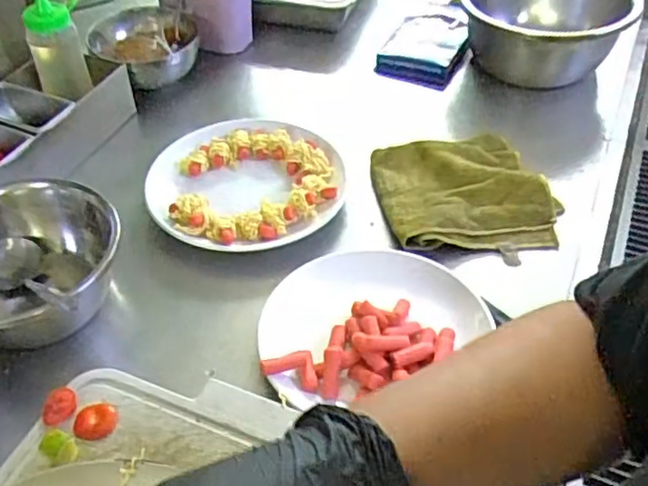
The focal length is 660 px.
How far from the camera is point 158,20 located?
1.178 metres

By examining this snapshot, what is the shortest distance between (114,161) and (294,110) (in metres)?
0.338

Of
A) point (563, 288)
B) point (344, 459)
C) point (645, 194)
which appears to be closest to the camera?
point (344, 459)

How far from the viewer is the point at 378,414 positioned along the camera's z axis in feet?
1.061

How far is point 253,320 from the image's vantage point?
0.707 m

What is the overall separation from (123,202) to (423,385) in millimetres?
769

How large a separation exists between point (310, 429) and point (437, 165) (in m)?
0.630

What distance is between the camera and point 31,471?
560 millimetres

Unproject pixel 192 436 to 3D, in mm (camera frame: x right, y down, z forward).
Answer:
(-119, 176, 584)

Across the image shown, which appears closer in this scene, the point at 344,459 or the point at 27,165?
the point at 344,459

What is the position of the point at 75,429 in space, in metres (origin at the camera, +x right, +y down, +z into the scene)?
(-0.230, 0.173, 0.590)

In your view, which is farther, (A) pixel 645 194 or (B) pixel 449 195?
(A) pixel 645 194

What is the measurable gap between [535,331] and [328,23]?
99.7 cm

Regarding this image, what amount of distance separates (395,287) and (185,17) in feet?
2.236

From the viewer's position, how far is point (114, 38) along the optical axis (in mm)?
1140

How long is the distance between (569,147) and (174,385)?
81.4cm

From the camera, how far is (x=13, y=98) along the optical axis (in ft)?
3.105

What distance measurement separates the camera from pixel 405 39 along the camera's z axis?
115.3 centimetres

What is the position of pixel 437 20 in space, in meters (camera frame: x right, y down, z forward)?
(0.196, -0.387, 1.183)

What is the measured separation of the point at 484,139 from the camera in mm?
895

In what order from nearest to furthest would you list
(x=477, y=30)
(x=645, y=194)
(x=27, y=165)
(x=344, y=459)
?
(x=344, y=459), (x=27, y=165), (x=477, y=30), (x=645, y=194)

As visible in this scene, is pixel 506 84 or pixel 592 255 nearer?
pixel 592 255

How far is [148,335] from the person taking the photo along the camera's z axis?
0.741 m
